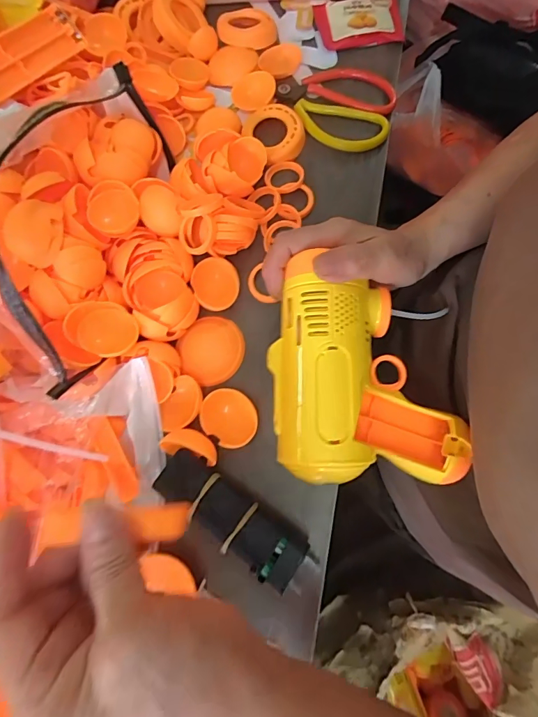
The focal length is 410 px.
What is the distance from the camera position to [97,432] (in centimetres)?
32.0

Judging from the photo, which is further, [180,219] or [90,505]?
[180,219]

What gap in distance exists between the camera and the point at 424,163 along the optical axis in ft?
1.791

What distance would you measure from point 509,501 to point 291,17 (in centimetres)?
48.1

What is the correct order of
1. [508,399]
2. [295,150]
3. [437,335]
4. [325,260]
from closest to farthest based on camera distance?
[508,399], [325,260], [437,335], [295,150]

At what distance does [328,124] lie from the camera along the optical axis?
35.3cm

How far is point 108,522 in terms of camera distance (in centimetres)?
20.7

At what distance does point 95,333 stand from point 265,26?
329 millimetres

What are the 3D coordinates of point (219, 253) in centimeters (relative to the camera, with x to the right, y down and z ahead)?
(-3.8, -9.1, 33.5)

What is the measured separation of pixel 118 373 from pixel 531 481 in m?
0.257

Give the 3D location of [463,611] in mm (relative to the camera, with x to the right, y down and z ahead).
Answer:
(189, 230, 419)

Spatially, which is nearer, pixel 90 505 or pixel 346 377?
pixel 90 505

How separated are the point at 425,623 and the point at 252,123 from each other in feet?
1.587

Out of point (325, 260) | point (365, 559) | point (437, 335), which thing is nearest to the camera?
point (325, 260)

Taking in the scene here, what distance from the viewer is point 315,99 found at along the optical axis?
0.355m

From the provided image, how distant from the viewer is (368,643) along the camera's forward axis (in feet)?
1.341

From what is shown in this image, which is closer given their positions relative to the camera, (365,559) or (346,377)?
(346,377)

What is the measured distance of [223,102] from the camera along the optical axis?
0.369m

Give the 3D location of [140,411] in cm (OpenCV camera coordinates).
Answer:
(-8.7, 3.0, 31.9)

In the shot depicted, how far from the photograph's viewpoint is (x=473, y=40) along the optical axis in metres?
0.506

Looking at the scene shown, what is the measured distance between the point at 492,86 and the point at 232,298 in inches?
22.11

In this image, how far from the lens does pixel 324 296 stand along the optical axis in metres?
0.249

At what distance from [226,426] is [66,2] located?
402 millimetres
